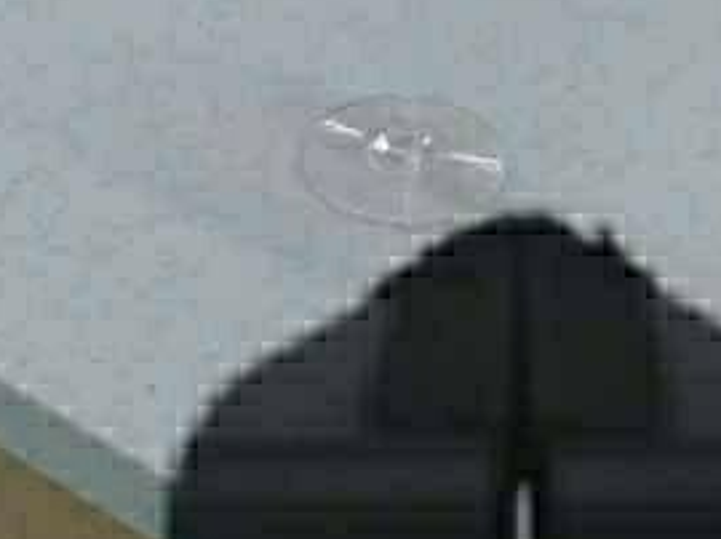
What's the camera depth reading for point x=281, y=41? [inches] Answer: 25.9
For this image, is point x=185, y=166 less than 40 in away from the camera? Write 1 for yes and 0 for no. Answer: 1
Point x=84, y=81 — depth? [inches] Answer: 25.1
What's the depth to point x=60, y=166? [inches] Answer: 23.6
